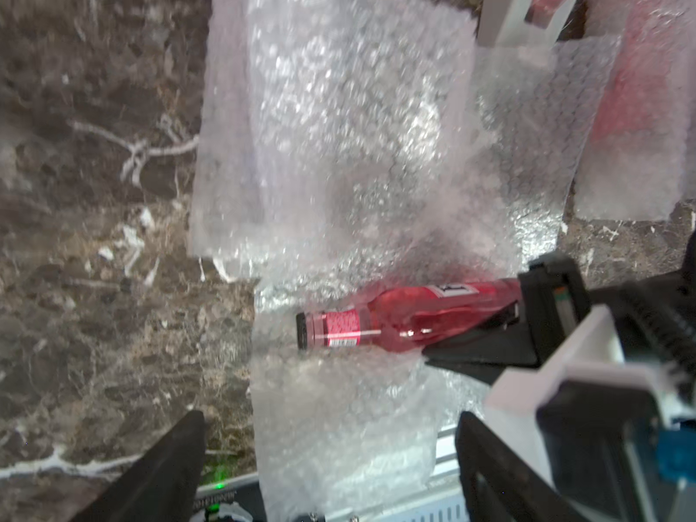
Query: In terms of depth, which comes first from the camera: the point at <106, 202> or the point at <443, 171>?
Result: the point at <106, 202>
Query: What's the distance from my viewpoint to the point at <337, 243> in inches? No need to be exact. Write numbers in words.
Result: ten inches
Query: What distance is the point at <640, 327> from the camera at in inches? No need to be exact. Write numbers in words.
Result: six inches
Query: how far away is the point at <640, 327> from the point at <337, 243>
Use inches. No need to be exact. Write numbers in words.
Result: eight inches
